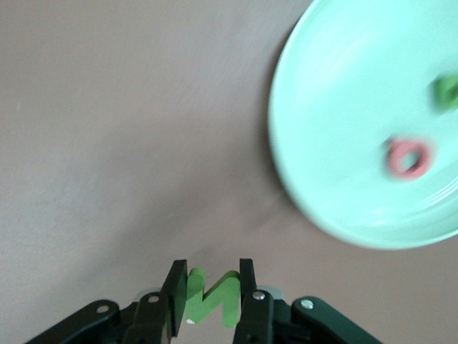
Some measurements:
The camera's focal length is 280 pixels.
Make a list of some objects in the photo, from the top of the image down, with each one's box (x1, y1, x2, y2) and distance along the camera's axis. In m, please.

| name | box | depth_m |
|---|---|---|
| mint green plate | [269, 0, 458, 249] | 0.195 |
| pink ring | [388, 140, 432, 181] | 0.204 |
| green foam piece | [186, 268, 240, 328] | 0.149 |

